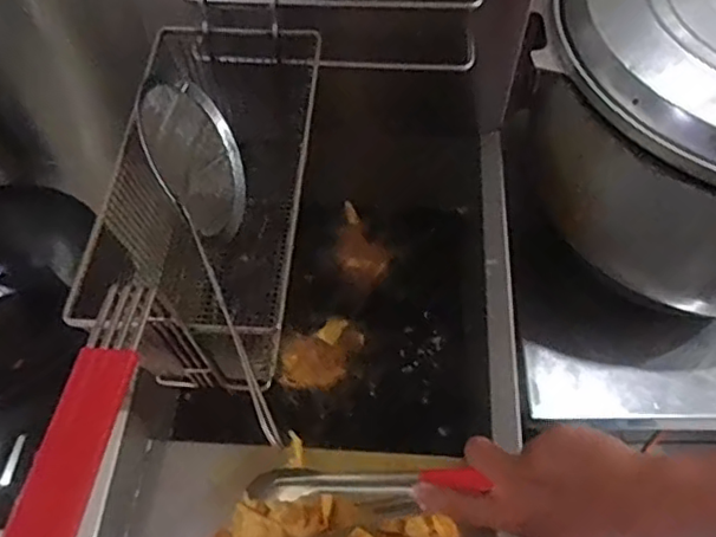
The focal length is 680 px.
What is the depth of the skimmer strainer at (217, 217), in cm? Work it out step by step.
Edge pixels: (137, 101), (282, 445)
Physical size ~ 37.5 cm
Apparent size = sqrt((282 - 137)**2 + (445 - 101)**2) = 373 px
Depth = focal length * physical size / apparent size = 680 * 37.5 / 373 = 68.4 cm
